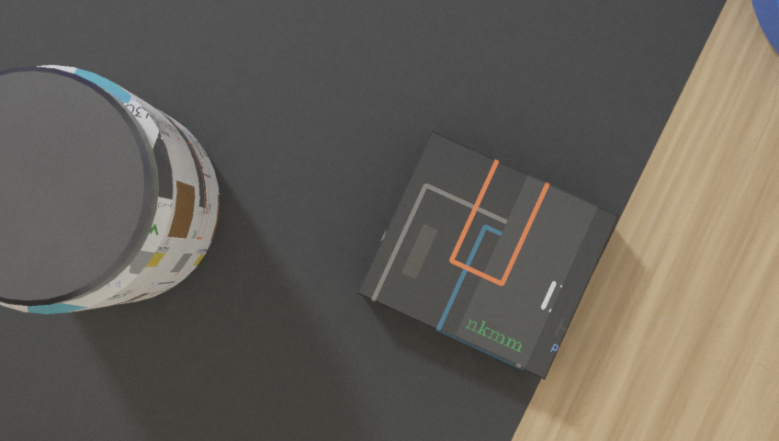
Question: How far is the jar at (x=95, y=194) from where the picture was taken? I need it in cm. Tell me briefly.
Answer: I'd say 36.9 centimeters.

Question: Along the viewing direction, how far away is pixel (x=568, y=240)? I need it in cm. Tell me briefly.
Answer: Roughly 46.2 centimeters from the viewpoint.

Question: Which is nearer to us in this shot, pixel (x=112, y=88) or pixel (x=152, y=299)? Tell me briefly.
Answer: It looks like pixel (x=112, y=88) is nearer.

Question: Camera distance of the box at (x=488, y=254)? I need it in cm. Tell me briefly.
Answer: About 46.2 centimeters.

Question: What's the 3D distance pixel (x=152, y=299) to the box at (x=488, y=254)? I need it in cm. Tell me briefly.
Answer: It's about 15.2 centimeters.

Question: Camera-to-pixel (x=611, y=360) range? I need it in cm. Tell me briefly.
Answer: Close to 48.8 centimeters.

